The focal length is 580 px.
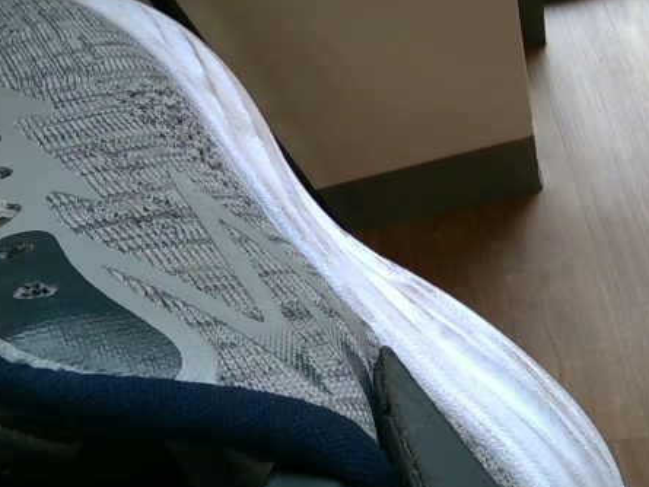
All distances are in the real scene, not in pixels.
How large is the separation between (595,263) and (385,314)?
55.4 centimetres

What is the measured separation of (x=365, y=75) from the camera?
522 millimetres

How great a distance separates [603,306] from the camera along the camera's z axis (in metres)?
0.588

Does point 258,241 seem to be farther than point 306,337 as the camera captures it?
Yes

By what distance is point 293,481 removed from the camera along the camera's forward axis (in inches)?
2.62

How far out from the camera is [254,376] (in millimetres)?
73

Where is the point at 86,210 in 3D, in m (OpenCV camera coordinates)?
(-0.041, -0.006, 0.098)

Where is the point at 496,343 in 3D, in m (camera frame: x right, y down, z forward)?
(0.039, 0.023, 0.134)

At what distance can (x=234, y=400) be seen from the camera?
66mm

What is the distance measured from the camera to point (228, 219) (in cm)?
10.6

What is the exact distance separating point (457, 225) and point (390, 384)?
24.01 inches

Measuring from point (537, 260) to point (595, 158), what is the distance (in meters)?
0.143

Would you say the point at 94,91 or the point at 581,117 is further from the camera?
the point at 581,117

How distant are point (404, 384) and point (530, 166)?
62.7 centimetres

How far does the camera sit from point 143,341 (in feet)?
0.241

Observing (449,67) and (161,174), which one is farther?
(449,67)

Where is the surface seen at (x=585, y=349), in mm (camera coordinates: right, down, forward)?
(256, 104, 572)

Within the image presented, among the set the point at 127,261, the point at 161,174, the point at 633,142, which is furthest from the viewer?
the point at 633,142

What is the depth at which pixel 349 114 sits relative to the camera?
0.568m

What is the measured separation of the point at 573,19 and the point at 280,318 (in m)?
0.818

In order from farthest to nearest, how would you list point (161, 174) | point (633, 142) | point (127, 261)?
point (633, 142) → point (161, 174) → point (127, 261)

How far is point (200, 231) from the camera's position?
0.324ft

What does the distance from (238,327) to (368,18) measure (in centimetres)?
44.0
